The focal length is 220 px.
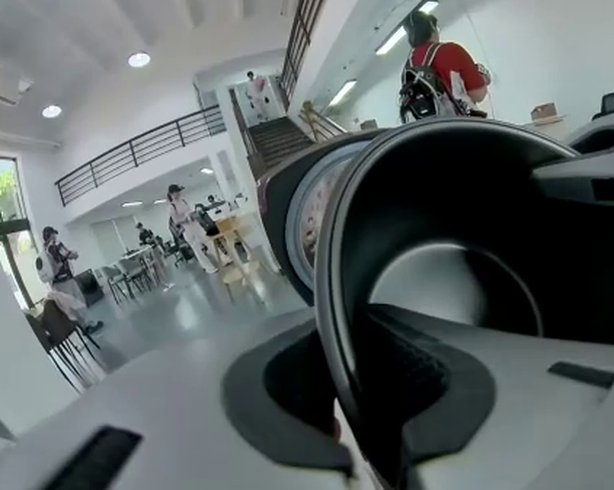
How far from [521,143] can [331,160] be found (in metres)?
0.197

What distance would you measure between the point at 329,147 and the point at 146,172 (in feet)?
20.614

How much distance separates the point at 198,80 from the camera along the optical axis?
465.8cm

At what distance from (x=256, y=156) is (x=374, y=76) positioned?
119.51 inches

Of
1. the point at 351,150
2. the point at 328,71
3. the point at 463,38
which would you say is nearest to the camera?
the point at 351,150

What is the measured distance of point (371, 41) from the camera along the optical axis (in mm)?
2289

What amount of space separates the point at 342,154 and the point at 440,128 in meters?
0.141

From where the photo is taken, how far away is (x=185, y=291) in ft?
10.652

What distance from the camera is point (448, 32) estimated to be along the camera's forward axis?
1.515 metres

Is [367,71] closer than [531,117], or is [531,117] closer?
[531,117]

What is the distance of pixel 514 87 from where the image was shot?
1253 mm

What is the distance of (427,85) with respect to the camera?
0.799 meters

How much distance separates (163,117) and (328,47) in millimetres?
4874

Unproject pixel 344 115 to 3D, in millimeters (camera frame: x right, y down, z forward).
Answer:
(808, -3054, 4553)

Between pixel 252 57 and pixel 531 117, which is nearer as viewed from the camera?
pixel 531 117

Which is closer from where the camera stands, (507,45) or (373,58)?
(507,45)

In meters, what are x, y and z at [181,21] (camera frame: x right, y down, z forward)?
(-3.405, -5.082, 3.385)

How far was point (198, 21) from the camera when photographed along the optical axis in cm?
363.7

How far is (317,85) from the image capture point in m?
3.261

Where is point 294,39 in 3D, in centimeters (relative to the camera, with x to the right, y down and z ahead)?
(-40.5, -375.8, 303.8)

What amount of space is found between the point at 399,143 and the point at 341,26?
276.0 centimetres

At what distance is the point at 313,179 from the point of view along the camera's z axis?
0.821 feet

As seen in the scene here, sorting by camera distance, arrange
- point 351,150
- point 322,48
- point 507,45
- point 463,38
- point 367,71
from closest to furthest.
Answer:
1. point 351,150
2. point 507,45
3. point 463,38
4. point 322,48
5. point 367,71
